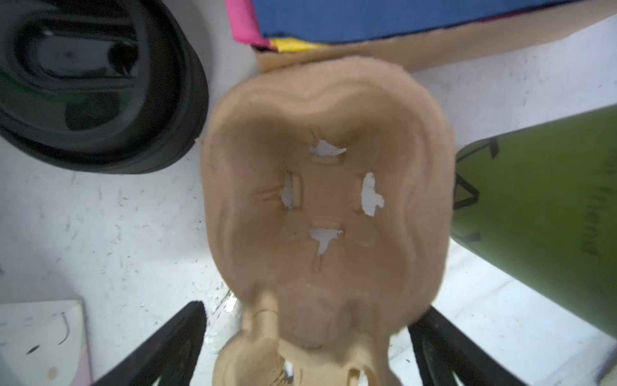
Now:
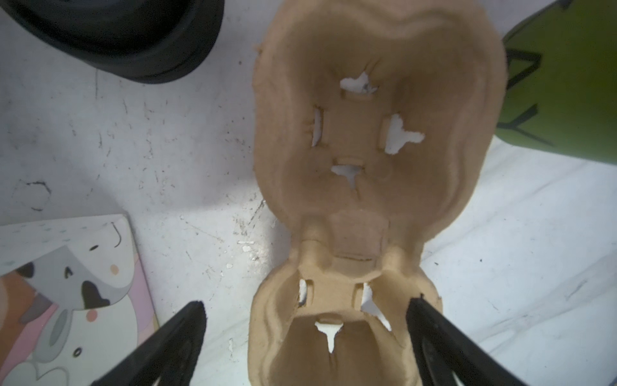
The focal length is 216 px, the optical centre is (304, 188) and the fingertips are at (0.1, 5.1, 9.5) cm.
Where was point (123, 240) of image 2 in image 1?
[71, 333]
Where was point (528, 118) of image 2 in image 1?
[475, 240]
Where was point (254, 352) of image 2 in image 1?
out of view
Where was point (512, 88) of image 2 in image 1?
[460, 208]
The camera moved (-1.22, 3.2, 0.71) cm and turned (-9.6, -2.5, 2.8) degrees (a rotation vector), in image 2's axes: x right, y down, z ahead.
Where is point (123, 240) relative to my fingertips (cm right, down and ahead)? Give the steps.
Same point in image 1: (71, 333)
Lens distortion: small, but non-square pixels can throw off triangulation
Estimated depth ≈ 13.6 cm
Right of the camera ≈ -11.4 cm
Down from the camera ≈ 3.1 cm
Offset = (right, down, depth) − fingertips = (-11.4, 3.1, 13.6) − (0.1, 5.1, 9.5) = (-11.5, -2.0, 4.1) cm
If I closed now, would that point be between the fingertips? no
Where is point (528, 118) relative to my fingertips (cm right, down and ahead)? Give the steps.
Same point in image 1: (475, 240)
Lens distortion: small, but non-square pixels can throw off triangulation
Estimated depth ≈ 9.9 cm
Right of the camera ≈ 10.2 cm
Down from the camera ≈ -3.0 cm
Offset = (right, down, depth) − fingertips = (10.2, -3.0, 9.9) − (0.1, 5.1, 9.5) = (10.1, -8.1, 0.4) cm
If I closed now, would that point be between the fingertips? no
